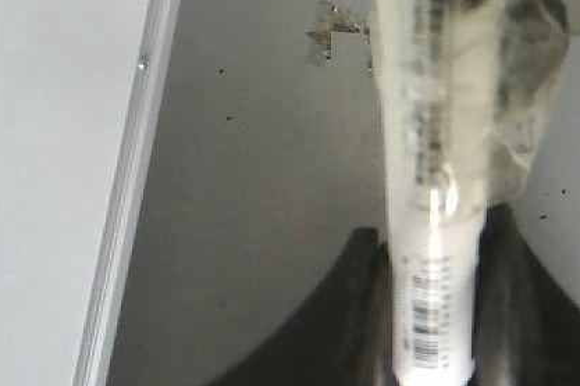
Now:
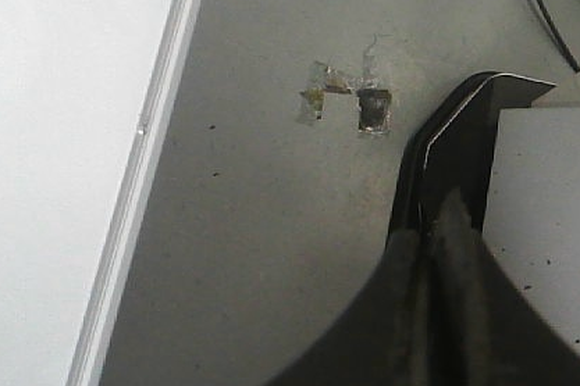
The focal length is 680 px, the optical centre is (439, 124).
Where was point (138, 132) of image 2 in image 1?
[138, 67]
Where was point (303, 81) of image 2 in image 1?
[310, 21]
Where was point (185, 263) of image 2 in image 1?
[204, 206]
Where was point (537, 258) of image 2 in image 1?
[552, 188]
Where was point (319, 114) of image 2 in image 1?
[328, 54]
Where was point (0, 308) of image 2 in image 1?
[12, 246]
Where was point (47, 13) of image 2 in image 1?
out of view
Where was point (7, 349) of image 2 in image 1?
[23, 286]
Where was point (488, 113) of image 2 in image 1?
hidden
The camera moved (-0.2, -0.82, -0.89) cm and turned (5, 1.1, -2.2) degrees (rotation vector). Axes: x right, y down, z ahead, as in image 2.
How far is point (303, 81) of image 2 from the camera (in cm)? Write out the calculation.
Match in image 1: (310, 21)
Lens distortion: small
Corrected for the turn = (310, 21) rotated by (-5, -1.1, 2.2) degrees = (301, 76)
Shift in y = 76 - 81 = -5 px, too small to triangulate
Estimated depth ≈ 106.5 cm
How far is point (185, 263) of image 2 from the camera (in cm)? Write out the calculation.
Match in image 1: (204, 206)
Lens distortion: small
Corrected for the turn = (204, 206) rotated by (-5, -1.1, 2.2) degrees = (182, 258)
Shift in y = 258 - 263 = -5 px, too small to triangulate
Estimated depth ≈ 96.4 cm
